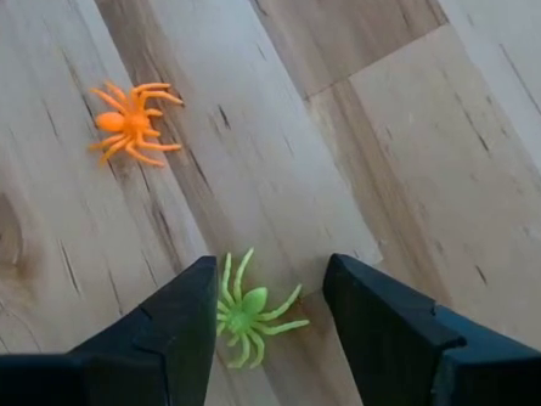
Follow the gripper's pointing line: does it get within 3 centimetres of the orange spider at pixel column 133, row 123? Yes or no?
No
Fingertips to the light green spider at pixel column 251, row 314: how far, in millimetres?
19
